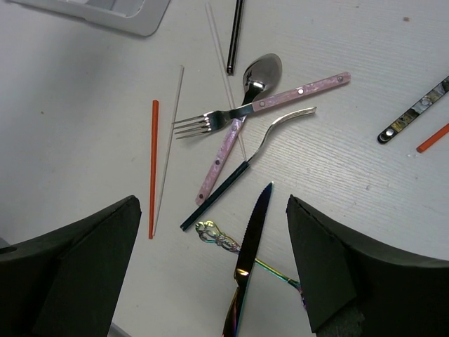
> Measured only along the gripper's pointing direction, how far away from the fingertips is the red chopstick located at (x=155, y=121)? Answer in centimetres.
21.2
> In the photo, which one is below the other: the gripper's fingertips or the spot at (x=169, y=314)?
the spot at (x=169, y=314)
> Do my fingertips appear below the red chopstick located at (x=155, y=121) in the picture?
yes
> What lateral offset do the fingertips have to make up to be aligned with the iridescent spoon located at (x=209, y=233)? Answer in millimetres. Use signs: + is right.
-13
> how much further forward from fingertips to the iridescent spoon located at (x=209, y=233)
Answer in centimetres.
7.3
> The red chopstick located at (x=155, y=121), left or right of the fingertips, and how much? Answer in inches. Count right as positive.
-3.6
